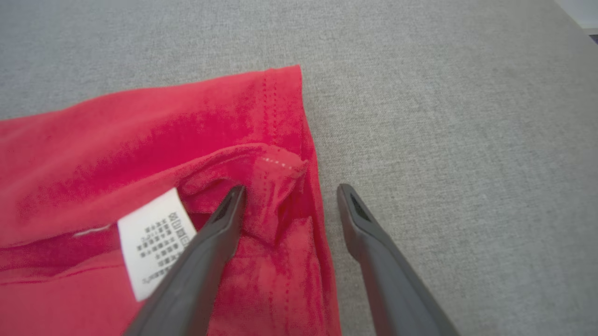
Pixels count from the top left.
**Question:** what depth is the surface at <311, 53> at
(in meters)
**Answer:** Roughly 0.145 m.

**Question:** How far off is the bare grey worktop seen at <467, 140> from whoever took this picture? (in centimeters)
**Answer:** 12.1 cm or so.

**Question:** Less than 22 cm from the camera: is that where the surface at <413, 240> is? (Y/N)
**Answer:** Y

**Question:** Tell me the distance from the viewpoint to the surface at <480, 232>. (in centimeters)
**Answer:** It's roughly 10.4 cm from the lens.

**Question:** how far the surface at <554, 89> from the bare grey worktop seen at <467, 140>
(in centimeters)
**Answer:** 8.2 cm or so.

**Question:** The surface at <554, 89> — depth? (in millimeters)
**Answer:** 136 mm, roughly.

